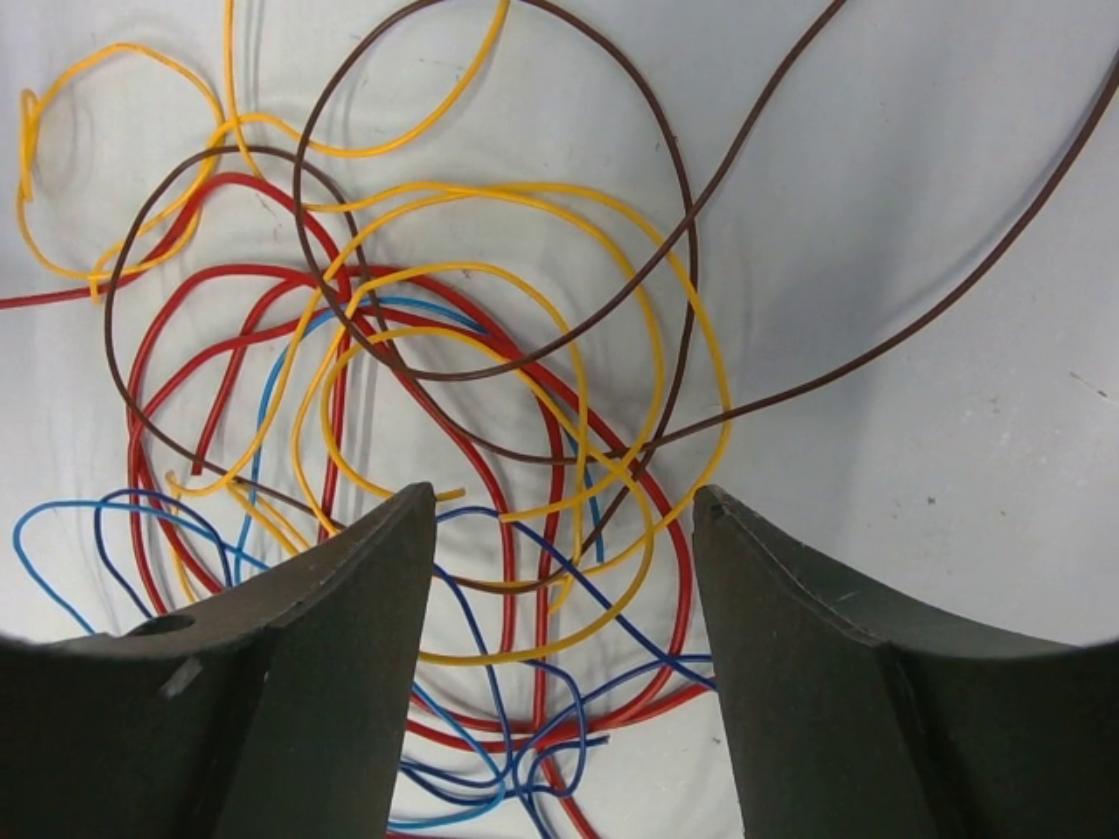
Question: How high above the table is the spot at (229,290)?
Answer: 0.0 centimetres.

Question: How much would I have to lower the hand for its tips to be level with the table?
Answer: 3.3 centimetres.

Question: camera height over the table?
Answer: 16.4 centimetres.

